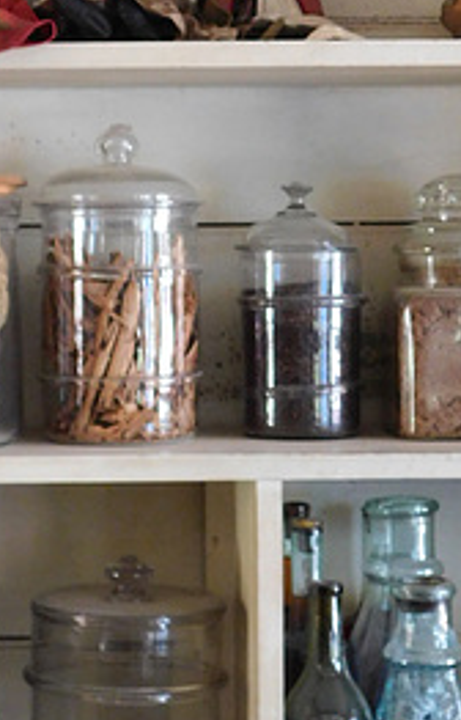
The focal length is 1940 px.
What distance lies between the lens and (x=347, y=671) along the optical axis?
60.6 inches

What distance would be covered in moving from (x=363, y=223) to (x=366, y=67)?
0.84 feet

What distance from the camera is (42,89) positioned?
1.68 metres

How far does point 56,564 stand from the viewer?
172 centimetres

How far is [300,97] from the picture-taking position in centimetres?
170

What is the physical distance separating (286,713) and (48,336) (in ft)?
1.14

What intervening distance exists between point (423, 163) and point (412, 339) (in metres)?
0.22

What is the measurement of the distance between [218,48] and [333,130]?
258mm

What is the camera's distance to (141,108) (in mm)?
1695

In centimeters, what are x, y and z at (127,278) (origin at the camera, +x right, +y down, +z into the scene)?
(-8, -6, 154)

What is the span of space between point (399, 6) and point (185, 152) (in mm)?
229

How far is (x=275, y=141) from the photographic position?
170 centimetres

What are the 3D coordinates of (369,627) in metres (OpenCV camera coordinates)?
(0.11, 0.22, 1.62)

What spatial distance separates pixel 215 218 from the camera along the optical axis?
1.70 meters

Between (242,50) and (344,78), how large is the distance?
0.15 metres

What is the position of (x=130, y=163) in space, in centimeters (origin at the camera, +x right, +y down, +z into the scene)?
(-8, -16, 162)

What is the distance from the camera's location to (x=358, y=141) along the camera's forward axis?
1703mm

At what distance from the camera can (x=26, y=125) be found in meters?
1.69
